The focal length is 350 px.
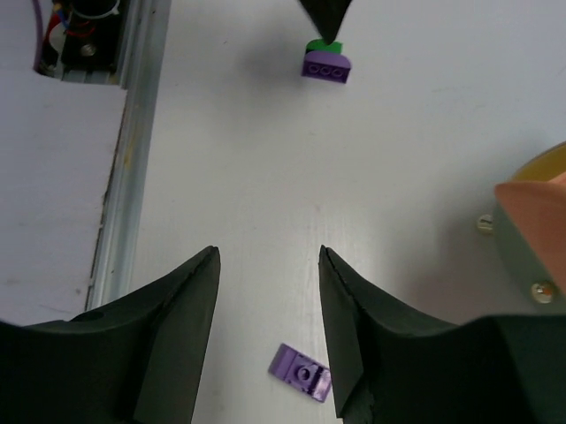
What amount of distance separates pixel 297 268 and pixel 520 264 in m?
0.241

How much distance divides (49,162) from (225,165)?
21.0 cm

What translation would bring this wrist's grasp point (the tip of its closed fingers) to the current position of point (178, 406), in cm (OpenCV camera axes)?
(-2.2, 3.5, -5.5)

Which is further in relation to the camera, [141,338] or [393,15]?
[393,15]

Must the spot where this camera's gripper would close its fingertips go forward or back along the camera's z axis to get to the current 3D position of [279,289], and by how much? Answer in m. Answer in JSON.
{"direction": "forward", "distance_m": 0.234}

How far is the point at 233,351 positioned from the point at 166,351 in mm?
298

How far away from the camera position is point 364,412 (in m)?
0.076

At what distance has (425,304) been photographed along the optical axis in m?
0.388

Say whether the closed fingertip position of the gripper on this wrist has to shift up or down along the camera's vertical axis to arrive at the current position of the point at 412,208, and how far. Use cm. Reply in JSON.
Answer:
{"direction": "up", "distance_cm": 2.7}

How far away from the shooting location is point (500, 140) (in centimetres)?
46.2

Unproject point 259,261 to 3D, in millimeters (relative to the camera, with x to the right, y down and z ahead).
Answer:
(-27, 50, 392)

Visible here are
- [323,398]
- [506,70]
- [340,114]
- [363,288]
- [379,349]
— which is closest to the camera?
[379,349]

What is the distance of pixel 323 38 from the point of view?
0.359 m

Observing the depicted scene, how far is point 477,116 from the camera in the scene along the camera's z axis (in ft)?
1.546

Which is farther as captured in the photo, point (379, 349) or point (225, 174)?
point (225, 174)

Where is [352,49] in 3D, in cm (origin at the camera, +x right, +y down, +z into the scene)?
(9.9, -24.2, 49.4)

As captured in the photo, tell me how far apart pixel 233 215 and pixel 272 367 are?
0.565 ft

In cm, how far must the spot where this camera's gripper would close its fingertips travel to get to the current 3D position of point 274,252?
24.8

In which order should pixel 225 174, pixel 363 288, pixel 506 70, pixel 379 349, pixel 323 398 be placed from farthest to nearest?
pixel 506 70 → pixel 225 174 → pixel 323 398 → pixel 363 288 → pixel 379 349

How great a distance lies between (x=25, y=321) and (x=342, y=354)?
1.274ft

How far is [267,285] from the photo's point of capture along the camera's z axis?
384mm

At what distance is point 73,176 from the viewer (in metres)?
0.406

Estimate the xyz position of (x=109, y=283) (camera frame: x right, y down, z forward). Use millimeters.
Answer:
(-190, 73, 375)

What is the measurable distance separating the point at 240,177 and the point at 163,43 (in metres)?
0.233

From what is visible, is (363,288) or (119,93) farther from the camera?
(119,93)

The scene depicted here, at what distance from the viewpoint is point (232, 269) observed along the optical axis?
1.271 feet

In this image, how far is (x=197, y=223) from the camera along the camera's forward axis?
0.401 meters
